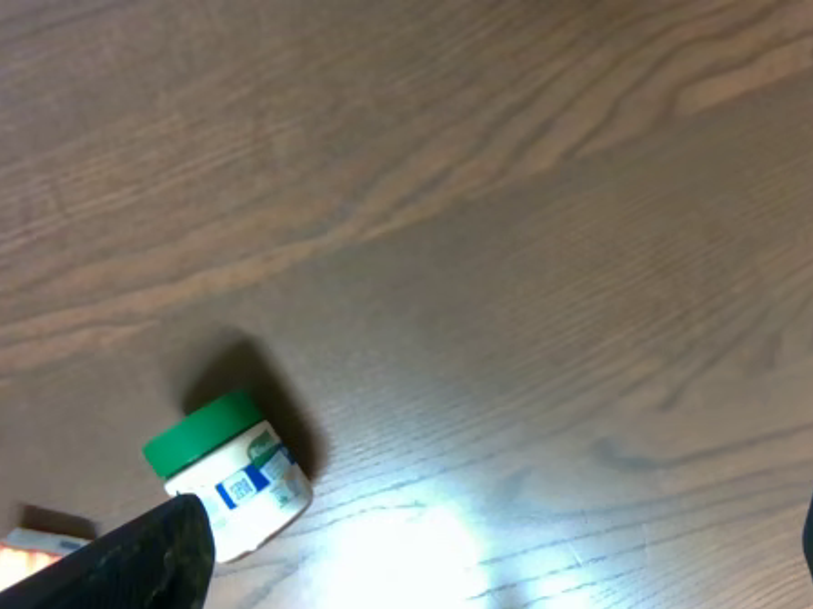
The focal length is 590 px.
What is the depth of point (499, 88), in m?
0.38
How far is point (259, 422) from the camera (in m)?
0.35
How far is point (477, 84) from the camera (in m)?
0.38
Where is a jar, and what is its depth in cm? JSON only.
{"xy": [220, 457], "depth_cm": 32.3}
